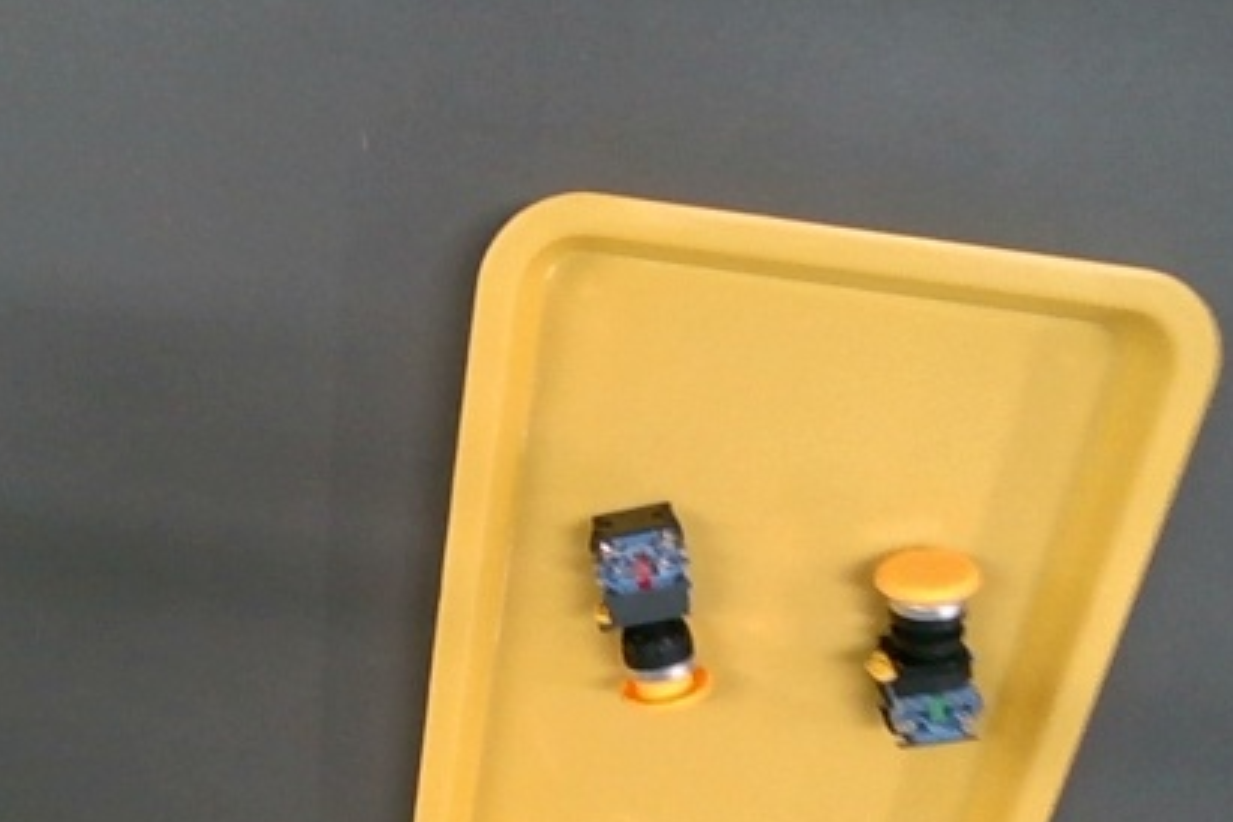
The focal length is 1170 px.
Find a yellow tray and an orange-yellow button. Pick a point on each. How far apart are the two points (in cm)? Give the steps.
Yellow tray: at (838, 394), depth ≈ 45.0 cm
Orange-yellow button: at (919, 574), depth ≈ 45.3 cm
Offset in the image plane ≈ 7.7 cm
Depth offset = 45.3 - 45.0 = 0.3 cm
Distance = √(offset in the image plane² + depth offset²) = √(7.7² + 0.3²) = 7.7 cm
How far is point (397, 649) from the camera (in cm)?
50.9
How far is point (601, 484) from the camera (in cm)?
47.1
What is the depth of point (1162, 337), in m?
0.410
